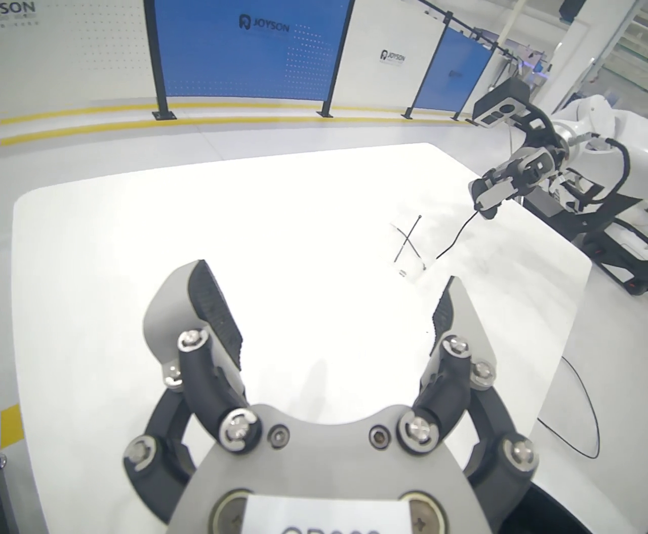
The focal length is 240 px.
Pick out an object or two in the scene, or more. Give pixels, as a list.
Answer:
- thin black zip tie [458,234]

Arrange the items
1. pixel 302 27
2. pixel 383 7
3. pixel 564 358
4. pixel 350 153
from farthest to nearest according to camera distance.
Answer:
1. pixel 383 7
2. pixel 302 27
3. pixel 564 358
4. pixel 350 153

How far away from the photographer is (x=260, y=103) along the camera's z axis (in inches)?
81.36

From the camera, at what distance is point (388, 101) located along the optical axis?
2.78 metres

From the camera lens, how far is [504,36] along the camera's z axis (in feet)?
10.84

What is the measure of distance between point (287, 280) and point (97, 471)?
0.23 m

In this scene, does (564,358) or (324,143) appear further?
(324,143)

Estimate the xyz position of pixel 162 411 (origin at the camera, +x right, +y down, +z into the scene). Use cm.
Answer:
(-5.5, 4.8, 7.7)

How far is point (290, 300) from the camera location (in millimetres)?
290

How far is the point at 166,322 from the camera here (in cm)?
7.7

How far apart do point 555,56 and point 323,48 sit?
129.28 inches

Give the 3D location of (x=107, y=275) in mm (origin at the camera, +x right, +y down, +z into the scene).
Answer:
(-238, 10, 247)

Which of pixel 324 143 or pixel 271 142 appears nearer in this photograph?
pixel 271 142

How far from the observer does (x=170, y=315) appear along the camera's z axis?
78mm

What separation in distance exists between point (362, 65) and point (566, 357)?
283.4 centimetres

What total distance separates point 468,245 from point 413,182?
0.21 meters

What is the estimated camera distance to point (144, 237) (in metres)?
0.29

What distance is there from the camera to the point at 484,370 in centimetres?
8.1
